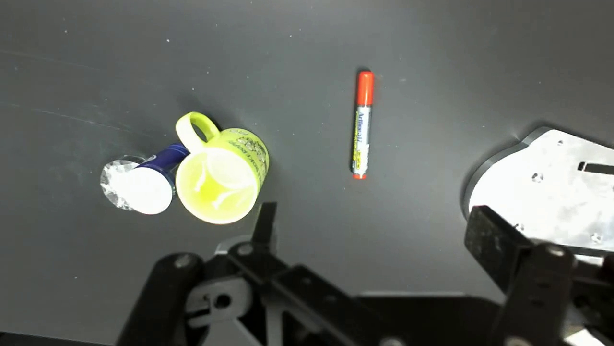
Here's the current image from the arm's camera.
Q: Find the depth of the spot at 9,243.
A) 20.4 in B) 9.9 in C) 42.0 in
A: A) 20.4 in
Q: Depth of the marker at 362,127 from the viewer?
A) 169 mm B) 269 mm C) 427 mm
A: C) 427 mm
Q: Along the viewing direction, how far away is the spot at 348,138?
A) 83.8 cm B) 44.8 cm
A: B) 44.8 cm
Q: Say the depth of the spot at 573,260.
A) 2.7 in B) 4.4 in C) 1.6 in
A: B) 4.4 in
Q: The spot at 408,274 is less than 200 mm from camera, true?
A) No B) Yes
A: A) No
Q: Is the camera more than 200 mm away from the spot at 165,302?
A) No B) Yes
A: A) No
